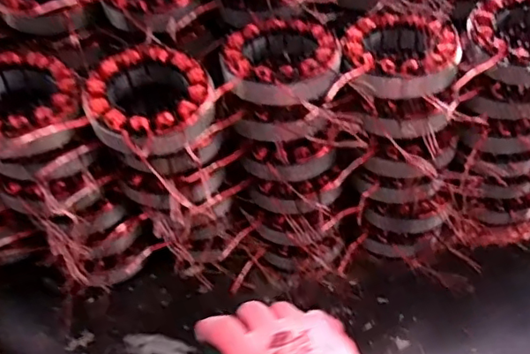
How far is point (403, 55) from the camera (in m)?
0.407
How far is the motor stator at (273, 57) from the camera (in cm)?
41.5
